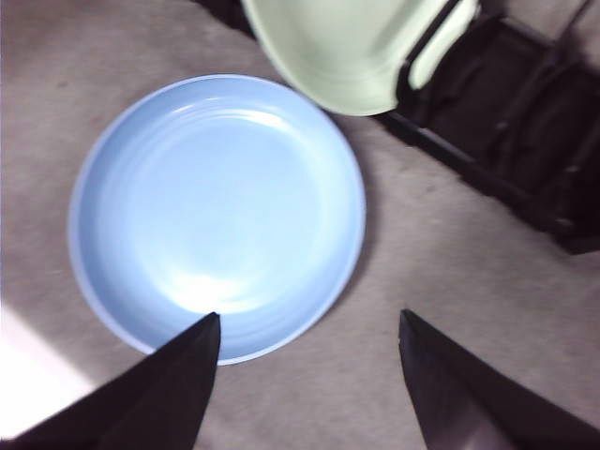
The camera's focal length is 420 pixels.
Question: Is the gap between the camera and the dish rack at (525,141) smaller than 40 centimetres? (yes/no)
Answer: Yes

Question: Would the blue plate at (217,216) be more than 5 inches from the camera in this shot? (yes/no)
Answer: Yes

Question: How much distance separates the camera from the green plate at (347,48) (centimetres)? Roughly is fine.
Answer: 28 centimetres

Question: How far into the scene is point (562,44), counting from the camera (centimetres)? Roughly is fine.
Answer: 28 centimetres

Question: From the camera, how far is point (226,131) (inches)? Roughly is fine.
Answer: 13 inches

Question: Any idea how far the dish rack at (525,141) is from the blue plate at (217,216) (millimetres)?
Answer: 222 millimetres

